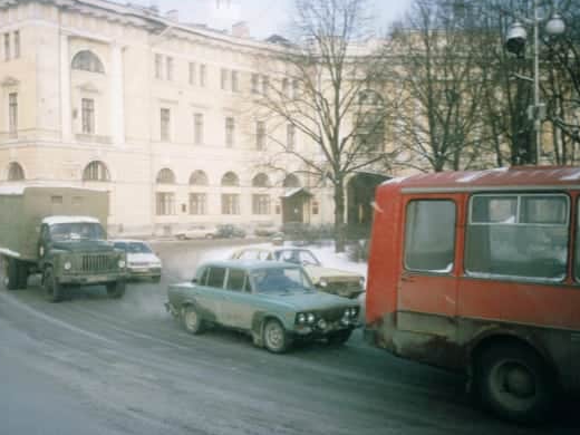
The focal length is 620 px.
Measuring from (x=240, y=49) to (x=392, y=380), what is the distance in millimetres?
29787

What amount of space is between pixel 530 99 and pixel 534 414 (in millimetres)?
17025

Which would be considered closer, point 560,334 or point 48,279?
point 560,334

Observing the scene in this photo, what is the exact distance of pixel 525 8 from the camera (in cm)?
2096

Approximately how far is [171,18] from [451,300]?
130 feet

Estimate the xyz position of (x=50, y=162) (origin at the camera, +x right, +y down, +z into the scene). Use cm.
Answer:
(-1680, -388, 4331)

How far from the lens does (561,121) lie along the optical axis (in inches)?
805

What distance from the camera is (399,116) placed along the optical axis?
25978 millimetres

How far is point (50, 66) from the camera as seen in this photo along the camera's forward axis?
43.5 meters

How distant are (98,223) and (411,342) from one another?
1303cm

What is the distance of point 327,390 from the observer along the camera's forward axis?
7975mm

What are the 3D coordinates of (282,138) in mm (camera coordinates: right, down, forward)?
(-400, -4294, 34103)

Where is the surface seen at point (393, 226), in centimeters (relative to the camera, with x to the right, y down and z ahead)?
(134, 12, 819)

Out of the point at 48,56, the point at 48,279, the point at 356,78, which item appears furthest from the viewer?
the point at 48,56

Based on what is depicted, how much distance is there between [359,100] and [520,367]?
22625 mm

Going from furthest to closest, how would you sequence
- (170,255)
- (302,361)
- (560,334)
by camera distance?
(170,255), (302,361), (560,334)

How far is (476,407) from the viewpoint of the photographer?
7.44 meters

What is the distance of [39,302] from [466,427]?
13.0 m

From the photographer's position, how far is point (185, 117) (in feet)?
154

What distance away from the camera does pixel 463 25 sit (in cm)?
2278

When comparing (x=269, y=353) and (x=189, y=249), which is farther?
(x=189, y=249)

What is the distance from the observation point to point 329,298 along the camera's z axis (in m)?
11.0

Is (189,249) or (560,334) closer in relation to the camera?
(560,334)
